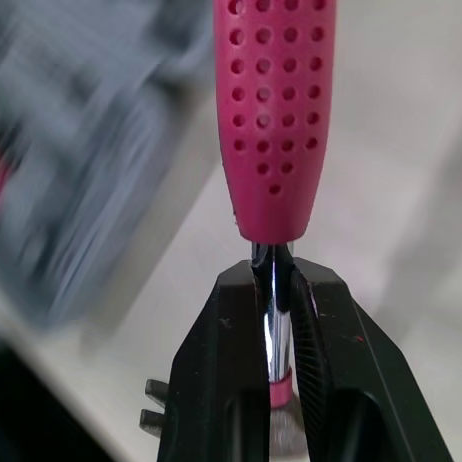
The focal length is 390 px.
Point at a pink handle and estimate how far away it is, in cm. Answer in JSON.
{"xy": [274, 44], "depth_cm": 6.7}
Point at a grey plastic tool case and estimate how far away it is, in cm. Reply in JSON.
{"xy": [86, 75], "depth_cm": 16.3}
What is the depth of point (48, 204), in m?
0.17
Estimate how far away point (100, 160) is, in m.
0.16
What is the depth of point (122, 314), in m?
0.17
